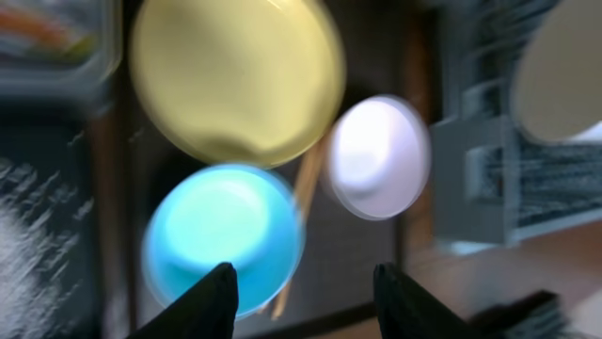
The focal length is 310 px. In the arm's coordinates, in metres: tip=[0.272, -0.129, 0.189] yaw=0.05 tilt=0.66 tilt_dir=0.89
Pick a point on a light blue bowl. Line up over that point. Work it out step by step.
Light blue bowl: pixel (227, 219)
Where the gripper would land: (199, 210)
Offset right in the picture: about 0.025 m
Offset up in the picture: about -0.009 m
Picture right, in the arm's axes = (cos(yaw), sin(yaw)) = (cos(0.05), sin(0.05)) = (0.999, 0.050)
Picture up, in the arm's axes = (-sin(yaw), cos(yaw)) = (-0.050, 0.999)
Move = offset right * picture right + offset up * picture up = 0.025 * (0.999, 0.050) + (-0.009) * (-0.050, 0.999) = (0.025, -0.008) m
Goal = tip + move = (0.272, -0.129) + (0.025, -0.008) = (0.297, -0.137) m
Distance to move = sqrt(0.025^2 + (-0.008)^2) = 0.026 m
Lined up already (within 0.02 m)? 0.026 >= 0.02, so no
